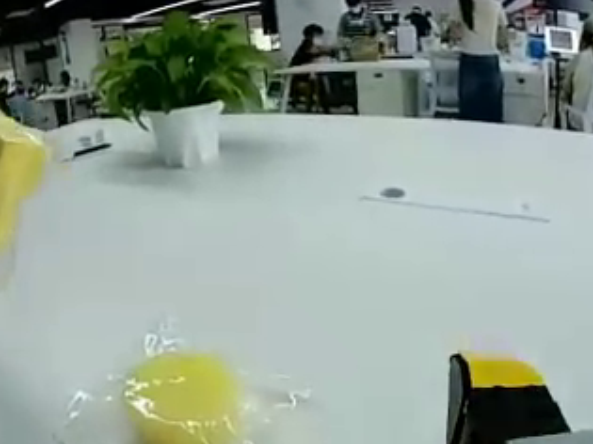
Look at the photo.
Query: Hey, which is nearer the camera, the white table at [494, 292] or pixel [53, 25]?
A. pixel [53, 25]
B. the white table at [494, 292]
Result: B
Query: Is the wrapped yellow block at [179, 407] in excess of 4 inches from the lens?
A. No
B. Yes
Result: B
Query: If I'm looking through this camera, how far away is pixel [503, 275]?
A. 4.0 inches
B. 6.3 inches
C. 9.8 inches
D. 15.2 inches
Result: D
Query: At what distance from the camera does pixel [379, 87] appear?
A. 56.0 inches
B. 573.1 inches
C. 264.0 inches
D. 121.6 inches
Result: D
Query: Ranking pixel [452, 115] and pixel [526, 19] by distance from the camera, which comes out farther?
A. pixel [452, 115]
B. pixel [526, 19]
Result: B
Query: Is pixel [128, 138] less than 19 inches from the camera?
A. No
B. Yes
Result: A
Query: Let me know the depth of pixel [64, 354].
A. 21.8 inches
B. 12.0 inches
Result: B
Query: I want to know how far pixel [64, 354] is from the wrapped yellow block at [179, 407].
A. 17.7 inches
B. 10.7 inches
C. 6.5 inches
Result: C
